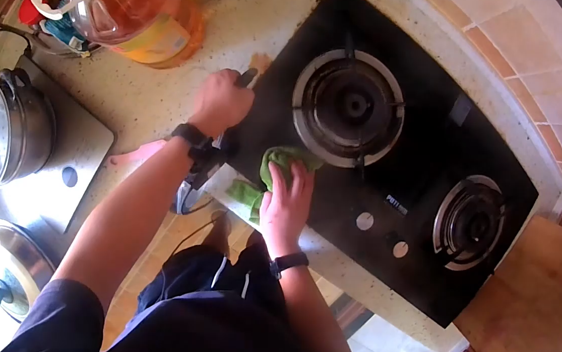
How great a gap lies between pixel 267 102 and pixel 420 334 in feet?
2.737

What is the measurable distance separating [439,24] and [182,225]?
1.240 metres

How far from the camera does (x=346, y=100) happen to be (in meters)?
0.538

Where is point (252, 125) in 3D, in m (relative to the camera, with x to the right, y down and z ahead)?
(-0.093, -0.168, 1.024)

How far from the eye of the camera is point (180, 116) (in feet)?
1.879

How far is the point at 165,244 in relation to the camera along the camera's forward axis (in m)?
1.334

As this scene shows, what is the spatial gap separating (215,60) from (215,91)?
0.521 feet

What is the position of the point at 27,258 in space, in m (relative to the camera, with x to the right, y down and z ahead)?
(-0.526, 0.186, 0.474)

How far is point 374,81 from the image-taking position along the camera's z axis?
0.536m

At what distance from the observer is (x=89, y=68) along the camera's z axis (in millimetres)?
539

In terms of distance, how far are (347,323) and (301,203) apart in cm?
114.7

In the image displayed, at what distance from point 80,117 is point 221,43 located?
1.036ft

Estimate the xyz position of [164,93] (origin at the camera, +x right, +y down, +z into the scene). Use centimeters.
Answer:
(-22.6, -16.3, 56.2)

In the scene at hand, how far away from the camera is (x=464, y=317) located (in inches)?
25.54

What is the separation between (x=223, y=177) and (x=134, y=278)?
1101mm

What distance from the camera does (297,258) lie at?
0.526 meters

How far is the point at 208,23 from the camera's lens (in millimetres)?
543

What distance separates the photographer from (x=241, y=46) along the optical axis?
1.828 ft
